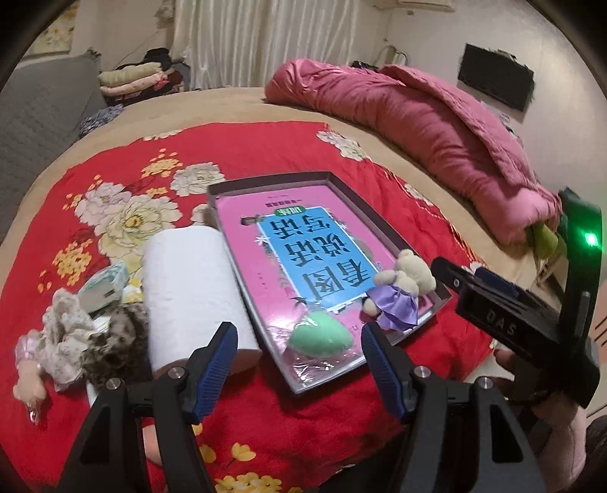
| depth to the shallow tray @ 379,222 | 34.2 centimeters |
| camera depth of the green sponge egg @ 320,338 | 18.6 centimeters |
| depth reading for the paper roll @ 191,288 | 16.3 centimeters |
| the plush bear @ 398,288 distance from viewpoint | 24.4 centimeters |
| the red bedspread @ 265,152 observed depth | 50.3 centimeters |
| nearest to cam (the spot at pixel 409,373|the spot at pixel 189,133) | The spot at pixel 409,373 |
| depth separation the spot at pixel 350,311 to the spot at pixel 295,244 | 5.4 centimeters |
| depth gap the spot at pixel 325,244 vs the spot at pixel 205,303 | 15.7 centimeters |
